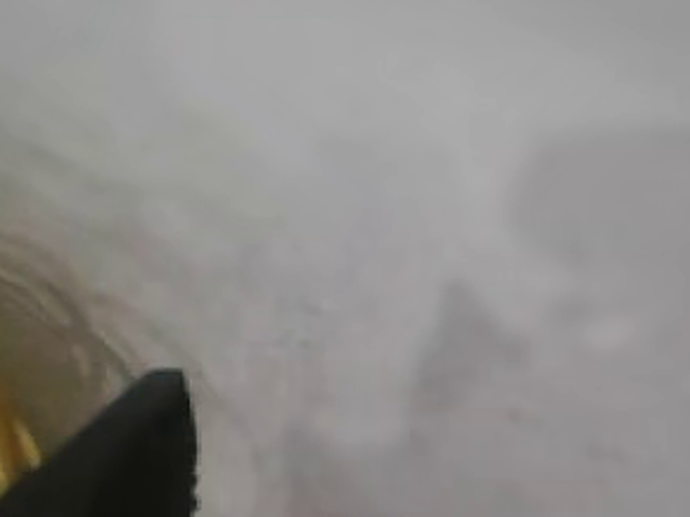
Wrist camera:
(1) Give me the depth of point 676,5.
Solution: 23.0 centimetres.
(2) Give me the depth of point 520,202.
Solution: 23.6 centimetres.
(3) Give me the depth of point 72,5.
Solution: 27.0 centimetres.
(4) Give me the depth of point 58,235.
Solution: 26.6 centimetres.
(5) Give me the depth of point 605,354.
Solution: 22.9 centimetres.
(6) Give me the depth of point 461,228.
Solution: 23.9 centimetres.
